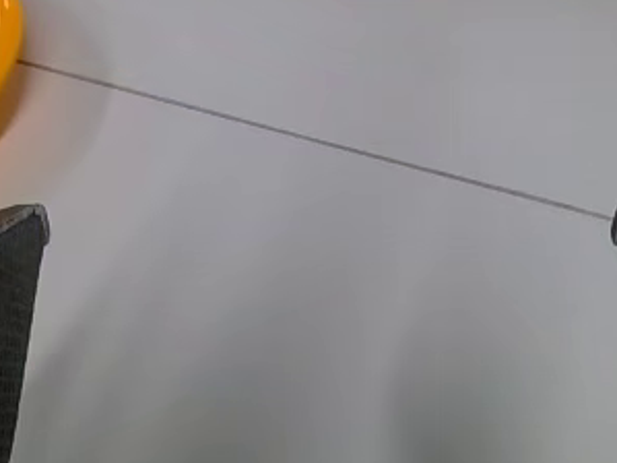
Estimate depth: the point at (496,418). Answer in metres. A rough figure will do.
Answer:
0.19
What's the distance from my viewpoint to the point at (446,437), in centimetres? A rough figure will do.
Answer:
19
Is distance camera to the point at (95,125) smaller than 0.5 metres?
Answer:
Yes.
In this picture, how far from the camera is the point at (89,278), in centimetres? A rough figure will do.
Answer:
21
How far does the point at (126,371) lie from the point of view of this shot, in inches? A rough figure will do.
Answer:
7
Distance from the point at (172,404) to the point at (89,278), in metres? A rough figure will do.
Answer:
0.04
